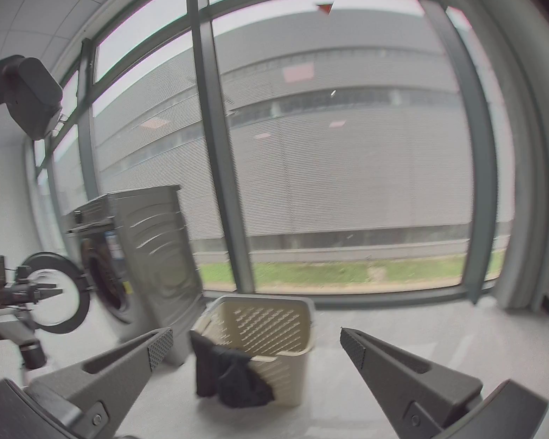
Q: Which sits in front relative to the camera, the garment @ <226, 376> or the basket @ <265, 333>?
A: The garment is in front.
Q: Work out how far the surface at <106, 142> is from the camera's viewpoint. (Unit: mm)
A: I'd estimate 1214 mm.
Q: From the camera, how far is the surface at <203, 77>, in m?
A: 0.805 m or so.
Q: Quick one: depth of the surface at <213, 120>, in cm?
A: Looks like 86.2 cm.
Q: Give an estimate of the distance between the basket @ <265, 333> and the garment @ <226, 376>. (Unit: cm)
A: Around 31.6 cm, point to point.
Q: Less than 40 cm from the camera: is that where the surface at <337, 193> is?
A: no
